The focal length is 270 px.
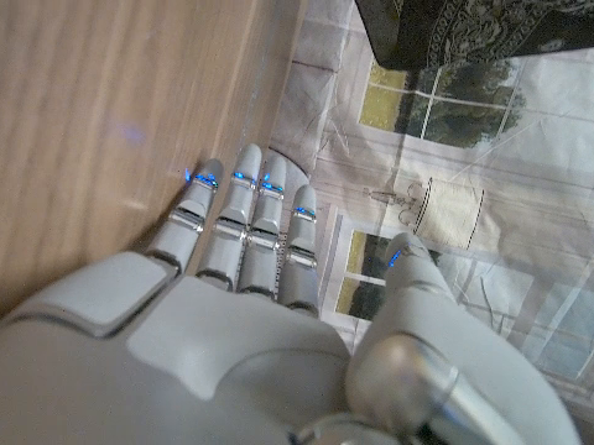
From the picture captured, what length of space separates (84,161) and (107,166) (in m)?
0.010

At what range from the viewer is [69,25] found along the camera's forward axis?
0.060 meters

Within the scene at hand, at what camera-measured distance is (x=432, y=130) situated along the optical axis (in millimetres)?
572

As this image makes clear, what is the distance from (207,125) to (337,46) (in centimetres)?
49.3

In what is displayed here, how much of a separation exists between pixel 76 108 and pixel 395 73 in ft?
2.001

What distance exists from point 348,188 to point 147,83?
0.514 meters

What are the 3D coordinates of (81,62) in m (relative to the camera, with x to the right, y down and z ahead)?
(-0.054, -0.037, 0.065)

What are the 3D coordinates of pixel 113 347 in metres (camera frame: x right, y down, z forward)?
(-0.036, 0.023, 0.050)

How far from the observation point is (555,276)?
22.88 inches

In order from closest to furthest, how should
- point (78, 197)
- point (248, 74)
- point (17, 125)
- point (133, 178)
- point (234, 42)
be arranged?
point (17, 125) → point (78, 197) → point (133, 178) → point (234, 42) → point (248, 74)

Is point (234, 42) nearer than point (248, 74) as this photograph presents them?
Yes

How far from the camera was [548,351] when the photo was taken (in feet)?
1.998

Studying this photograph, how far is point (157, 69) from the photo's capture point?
0.100 metres

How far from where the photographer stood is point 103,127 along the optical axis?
0.078 m

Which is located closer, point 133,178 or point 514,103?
point 133,178

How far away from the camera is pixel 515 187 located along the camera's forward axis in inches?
22.49

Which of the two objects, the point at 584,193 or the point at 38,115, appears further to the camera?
the point at 584,193

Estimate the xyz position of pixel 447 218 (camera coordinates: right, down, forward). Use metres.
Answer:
(0.296, -0.007, 0.583)

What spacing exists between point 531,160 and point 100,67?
27.07 inches

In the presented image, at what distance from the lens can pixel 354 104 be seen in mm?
566

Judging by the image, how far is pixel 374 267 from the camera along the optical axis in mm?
591

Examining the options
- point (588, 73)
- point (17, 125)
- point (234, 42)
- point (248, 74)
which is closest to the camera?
point (17, 125)

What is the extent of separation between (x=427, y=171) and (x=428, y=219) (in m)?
0.089
